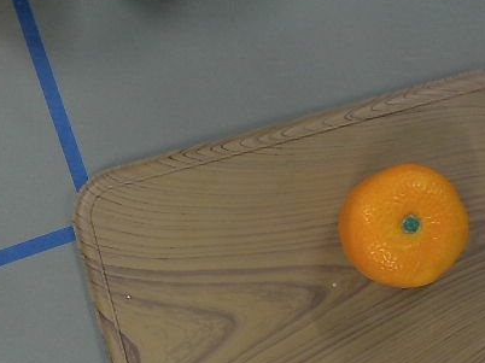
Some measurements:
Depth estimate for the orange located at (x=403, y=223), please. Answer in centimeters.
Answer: 29.9cm, roughly.
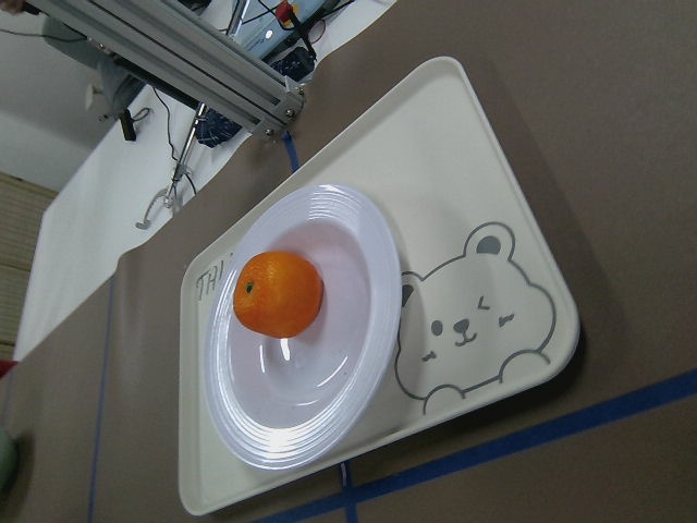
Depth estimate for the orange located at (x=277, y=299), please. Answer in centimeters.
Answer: 38.5cm, roughly.
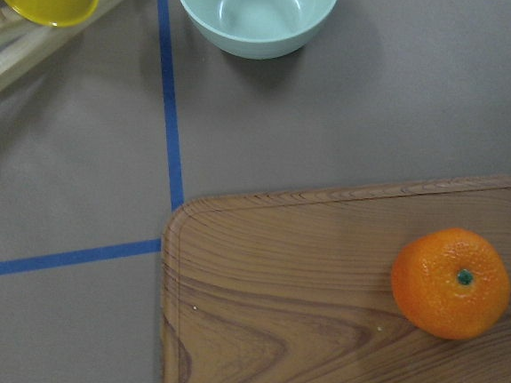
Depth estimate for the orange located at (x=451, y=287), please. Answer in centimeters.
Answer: 25.3cm, roughly.
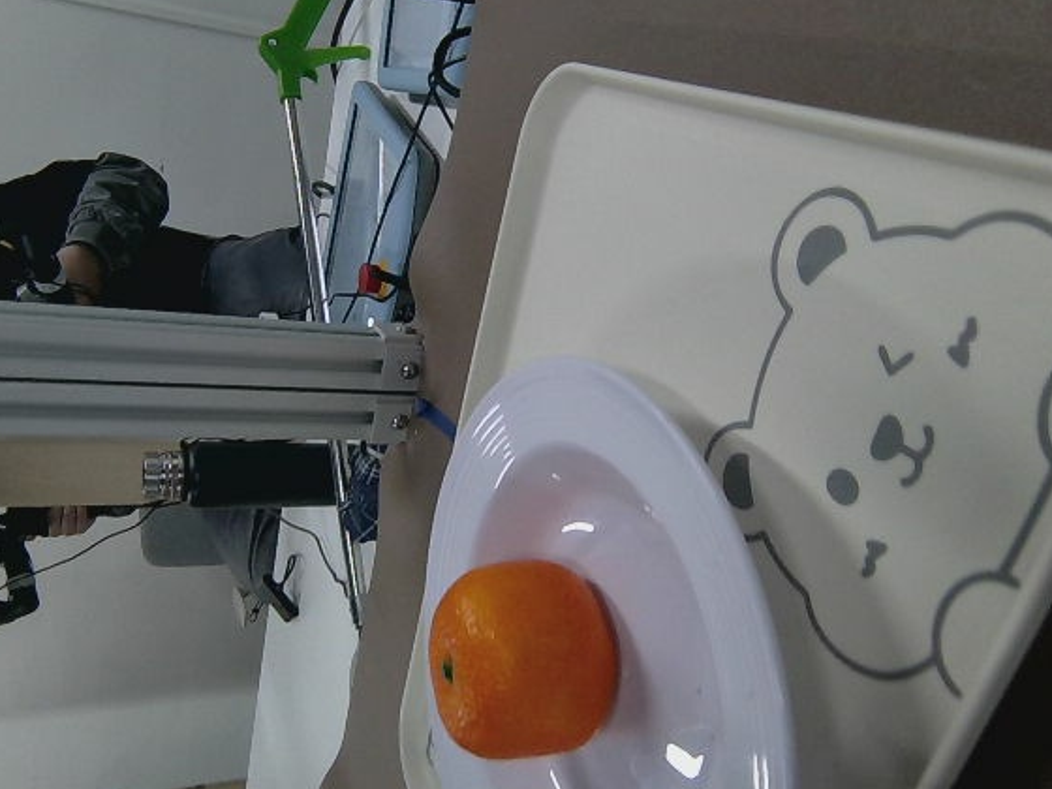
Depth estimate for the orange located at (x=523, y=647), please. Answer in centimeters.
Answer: 29.0cm, roughly.
